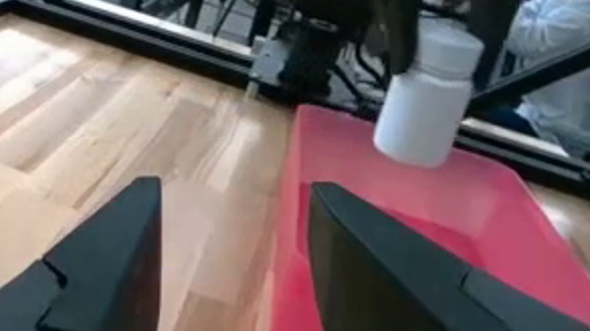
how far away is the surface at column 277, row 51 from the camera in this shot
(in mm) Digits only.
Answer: 771
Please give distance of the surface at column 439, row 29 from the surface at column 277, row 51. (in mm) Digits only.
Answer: 436
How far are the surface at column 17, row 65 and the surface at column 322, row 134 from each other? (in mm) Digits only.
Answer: 305
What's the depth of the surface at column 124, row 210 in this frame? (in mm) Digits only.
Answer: 90
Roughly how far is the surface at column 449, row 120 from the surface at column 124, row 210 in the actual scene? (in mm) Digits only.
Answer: 282
